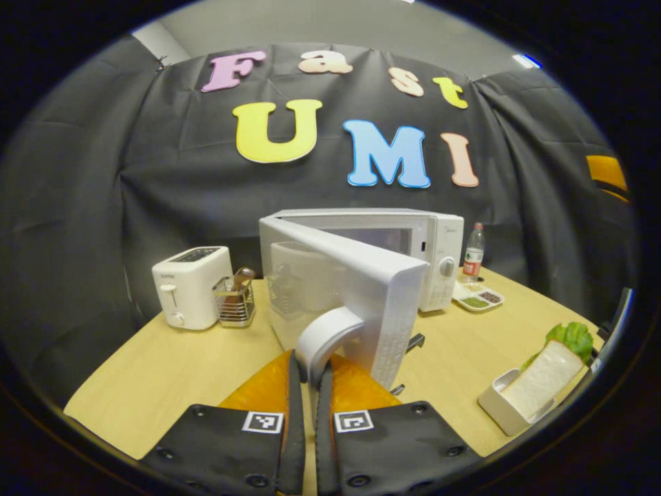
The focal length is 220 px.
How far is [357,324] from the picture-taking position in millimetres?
118

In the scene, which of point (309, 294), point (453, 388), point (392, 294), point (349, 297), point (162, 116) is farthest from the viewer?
point (162, 116)

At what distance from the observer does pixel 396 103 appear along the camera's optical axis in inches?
30.49

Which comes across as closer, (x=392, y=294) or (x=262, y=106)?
(x=392, y=294)

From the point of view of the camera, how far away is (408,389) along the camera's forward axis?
270 mm

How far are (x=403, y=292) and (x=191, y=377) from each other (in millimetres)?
399

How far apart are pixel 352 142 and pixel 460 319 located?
2.536 ft

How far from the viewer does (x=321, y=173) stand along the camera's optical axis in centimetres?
76.8

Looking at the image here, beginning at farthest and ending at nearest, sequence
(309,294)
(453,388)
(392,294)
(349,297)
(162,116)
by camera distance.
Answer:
(162,116) → (453,388) → (309,294) → (349,297) → (392,294)

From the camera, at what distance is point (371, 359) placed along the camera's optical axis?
0.114m

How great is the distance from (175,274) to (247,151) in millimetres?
565

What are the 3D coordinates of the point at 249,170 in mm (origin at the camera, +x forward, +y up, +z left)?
(705, 318, 282)

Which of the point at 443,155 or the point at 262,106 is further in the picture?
the point at 443,155

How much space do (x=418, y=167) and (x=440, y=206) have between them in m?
0.209

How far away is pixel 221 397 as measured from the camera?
239mm

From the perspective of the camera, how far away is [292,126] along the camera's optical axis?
28.39 inches

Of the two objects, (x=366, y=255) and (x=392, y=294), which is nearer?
(x=392, y=294)

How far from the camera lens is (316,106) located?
0.721 meters

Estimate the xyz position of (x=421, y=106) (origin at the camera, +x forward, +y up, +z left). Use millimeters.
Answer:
(795, 776, -466)

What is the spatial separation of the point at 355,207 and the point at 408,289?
731mm

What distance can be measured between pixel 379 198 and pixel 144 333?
0.918 metres

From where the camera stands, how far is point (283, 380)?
0.314 ft

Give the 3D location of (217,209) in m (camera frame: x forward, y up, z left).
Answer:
(0.702, 0.161, 0.401)
